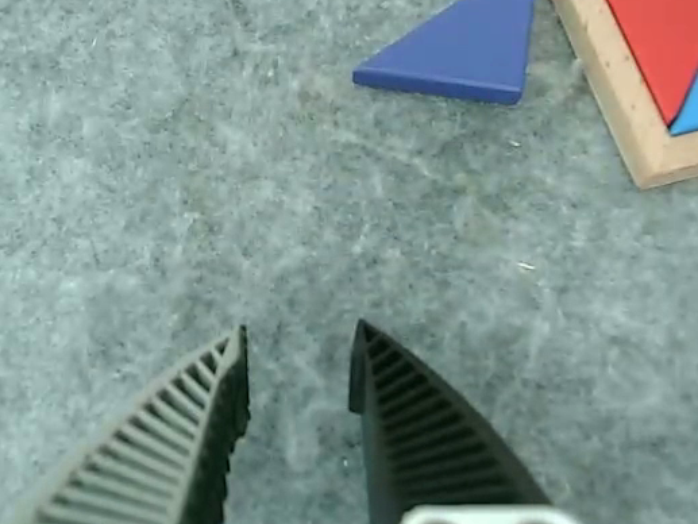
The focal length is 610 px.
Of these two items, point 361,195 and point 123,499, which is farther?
point 361,195

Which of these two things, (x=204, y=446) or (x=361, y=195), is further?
(x=361, y=195)

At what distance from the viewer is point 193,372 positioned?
11.2 centimetres

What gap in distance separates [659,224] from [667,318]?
0.083 ft

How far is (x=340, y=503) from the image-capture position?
0.476 feet

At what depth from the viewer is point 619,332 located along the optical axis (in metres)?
0.159

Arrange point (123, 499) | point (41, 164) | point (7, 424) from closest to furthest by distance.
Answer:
point (123, 499) < point (7, 424) < point (41, 164)

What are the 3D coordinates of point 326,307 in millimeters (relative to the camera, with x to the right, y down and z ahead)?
(-6, 12, 159)

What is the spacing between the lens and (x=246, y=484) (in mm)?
146

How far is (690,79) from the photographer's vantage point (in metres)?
0.173

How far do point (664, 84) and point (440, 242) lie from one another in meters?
0.076

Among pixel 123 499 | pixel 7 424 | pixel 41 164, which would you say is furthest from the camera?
pixel 41 164

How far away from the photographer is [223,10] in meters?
0.187

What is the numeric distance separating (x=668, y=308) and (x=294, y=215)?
0.326ft

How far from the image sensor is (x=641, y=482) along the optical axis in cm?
14.8

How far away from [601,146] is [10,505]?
0.589 feet

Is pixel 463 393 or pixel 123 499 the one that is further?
pixel 463 393

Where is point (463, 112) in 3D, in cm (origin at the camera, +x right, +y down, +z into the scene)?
(3.3, -4.3, 17.7)

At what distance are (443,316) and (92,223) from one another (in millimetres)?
98

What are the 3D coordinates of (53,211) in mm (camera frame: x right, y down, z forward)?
(-82, -14, 166)

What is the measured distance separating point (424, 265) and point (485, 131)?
0.044 m

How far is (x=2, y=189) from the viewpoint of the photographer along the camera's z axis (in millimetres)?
168

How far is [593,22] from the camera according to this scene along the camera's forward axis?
0.178 metres
